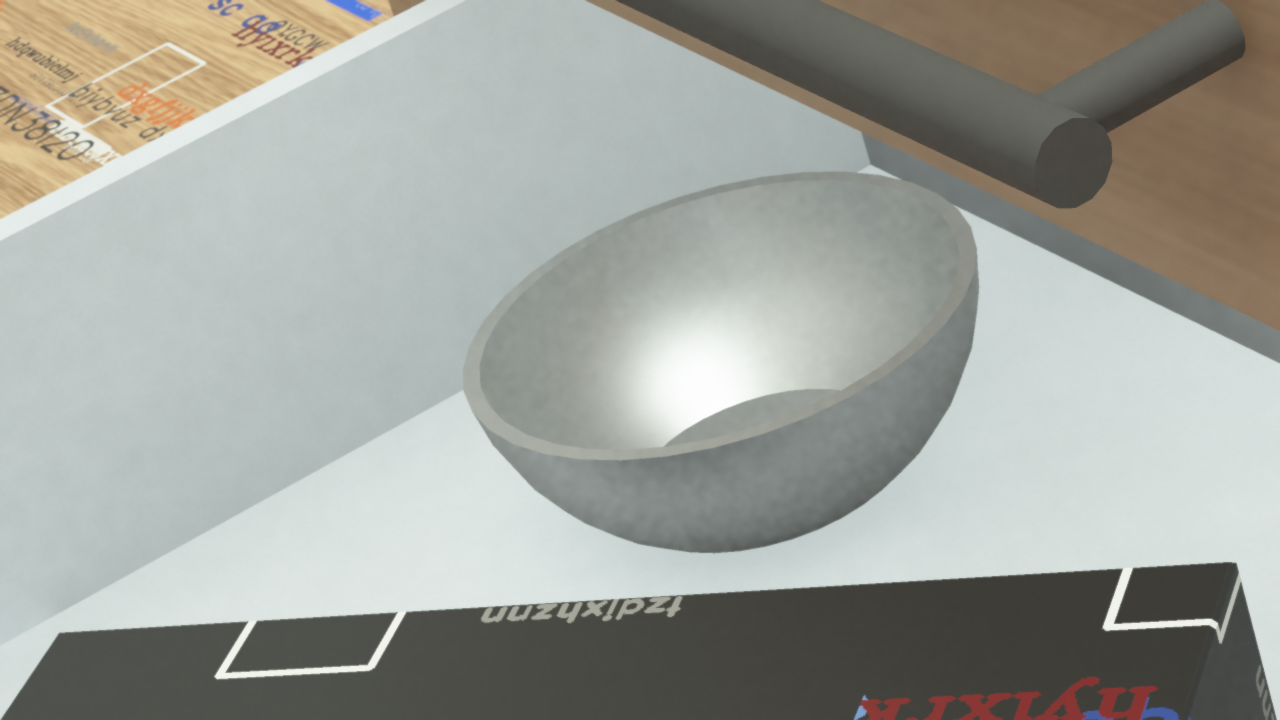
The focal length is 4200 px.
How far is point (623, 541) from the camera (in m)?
0.73
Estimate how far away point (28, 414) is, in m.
0.74
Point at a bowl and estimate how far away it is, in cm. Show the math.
Position in the image: (731, 357)
Edge pixels: (489, 438), (977, 299)
Span in pixels = sqrt((977 - 489)^2 + (438 - 299)^2) = 507 px
Real span: about 8.4 cm
Distance = focal length * real span / span in pixels = 4200 * 8.4 / 507 = 69.6 cm
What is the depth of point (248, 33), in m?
1.54
